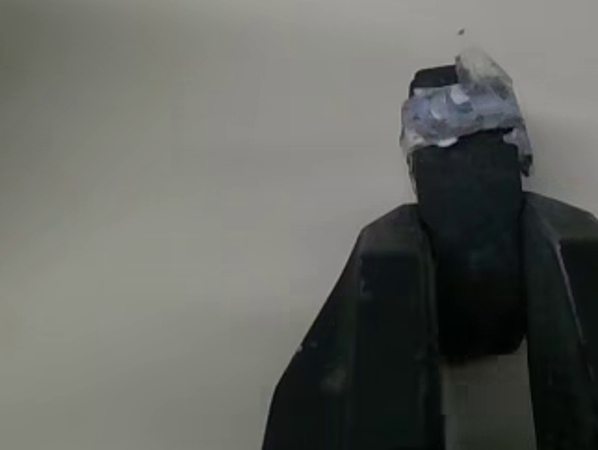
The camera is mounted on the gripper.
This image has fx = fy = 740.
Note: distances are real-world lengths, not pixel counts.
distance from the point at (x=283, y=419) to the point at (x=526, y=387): 4.6cm.
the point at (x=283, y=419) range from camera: 6.8cm.
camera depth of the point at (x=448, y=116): 9.2cm.
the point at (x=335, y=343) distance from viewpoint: 7.2cm.
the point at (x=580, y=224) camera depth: 8.0cm.
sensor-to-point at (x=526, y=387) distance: 10.0cm.
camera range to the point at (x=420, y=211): 8.9cm.
